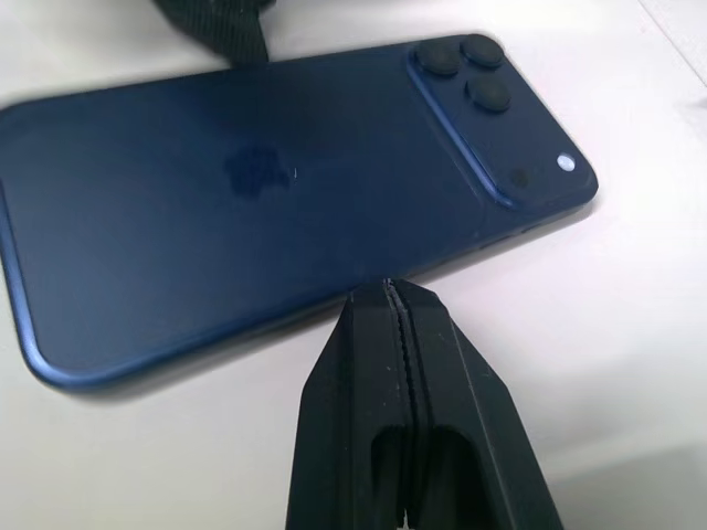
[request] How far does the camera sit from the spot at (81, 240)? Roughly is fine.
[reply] I'd estimate 94 millimeters.
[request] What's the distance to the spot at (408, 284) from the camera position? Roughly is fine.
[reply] Its depth is about 91 millimeters.
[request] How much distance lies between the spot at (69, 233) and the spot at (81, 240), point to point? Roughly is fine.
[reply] Roughly 3 millimeters.
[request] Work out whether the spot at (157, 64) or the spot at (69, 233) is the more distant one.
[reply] The spot at (157, 64) is deeper.
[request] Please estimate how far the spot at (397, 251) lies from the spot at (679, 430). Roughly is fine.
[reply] Approximately 86 millimeters.
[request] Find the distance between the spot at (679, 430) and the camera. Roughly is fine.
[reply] 110 millimeters.
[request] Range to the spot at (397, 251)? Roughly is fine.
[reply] 113 millimeters from the camera.
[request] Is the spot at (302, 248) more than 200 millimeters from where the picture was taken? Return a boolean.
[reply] False
